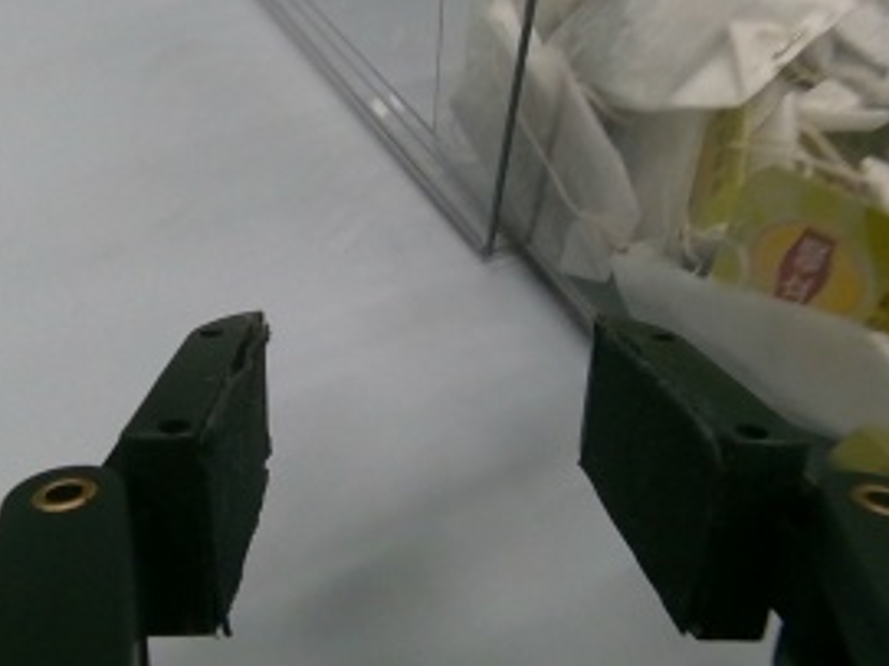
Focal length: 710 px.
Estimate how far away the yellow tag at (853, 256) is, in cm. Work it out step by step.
True size ~ 1.5 cm
Opposite edges: (829, 309), (875, 210)
Size in the image = sqrt((875 - 829)**2 + (309 - 210)**2) = 109 px
Distance = focal length * true size / size in the image = 710 * 1.5 / 109 = 9.8 cm
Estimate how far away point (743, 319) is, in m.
0.112
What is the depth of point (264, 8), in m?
0.257
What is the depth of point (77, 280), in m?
0.172
